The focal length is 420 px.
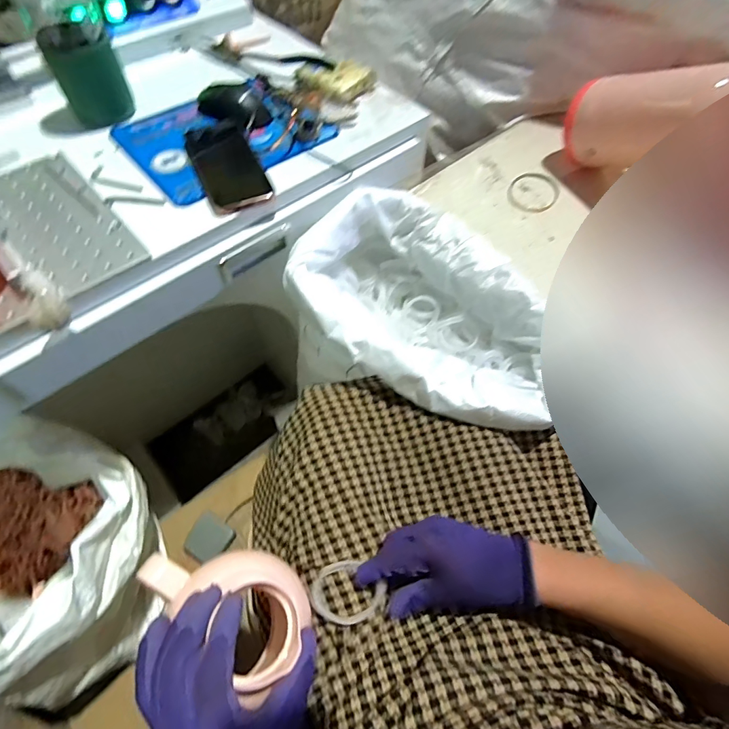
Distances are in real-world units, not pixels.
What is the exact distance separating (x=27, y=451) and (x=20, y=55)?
1.917ft

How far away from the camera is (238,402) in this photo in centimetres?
110.5

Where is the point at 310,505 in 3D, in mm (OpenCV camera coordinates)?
(-60, 155, 462)

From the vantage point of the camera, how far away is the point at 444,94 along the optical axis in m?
0.803

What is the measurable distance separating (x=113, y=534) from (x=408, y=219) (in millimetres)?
630

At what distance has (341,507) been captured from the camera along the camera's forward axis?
454 millimetres

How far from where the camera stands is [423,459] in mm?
513

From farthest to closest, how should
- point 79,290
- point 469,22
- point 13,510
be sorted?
point 13,510
point 469,22
point 79,290

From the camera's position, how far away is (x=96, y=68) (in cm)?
55.1

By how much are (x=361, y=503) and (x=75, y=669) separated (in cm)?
49.6

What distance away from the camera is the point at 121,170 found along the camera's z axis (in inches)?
20.95

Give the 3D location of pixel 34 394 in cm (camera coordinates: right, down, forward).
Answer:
(-36.2, 3.2, 45.9)

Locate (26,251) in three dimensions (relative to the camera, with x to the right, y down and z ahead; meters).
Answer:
(-0.367, -0.123, 0.454)

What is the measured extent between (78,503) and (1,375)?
21.22 inches

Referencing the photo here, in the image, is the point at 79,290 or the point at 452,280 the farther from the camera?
the point at 452,280

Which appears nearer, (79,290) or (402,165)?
(79,290)

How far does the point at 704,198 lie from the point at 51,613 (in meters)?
0.893

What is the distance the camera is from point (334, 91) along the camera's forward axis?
0.608m

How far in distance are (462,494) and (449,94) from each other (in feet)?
2.426

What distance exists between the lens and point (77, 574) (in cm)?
52.0

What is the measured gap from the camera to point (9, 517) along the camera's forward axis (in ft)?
2.736

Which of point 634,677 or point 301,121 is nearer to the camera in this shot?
point 634,677

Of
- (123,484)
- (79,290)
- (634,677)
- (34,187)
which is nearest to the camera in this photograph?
(634,677)
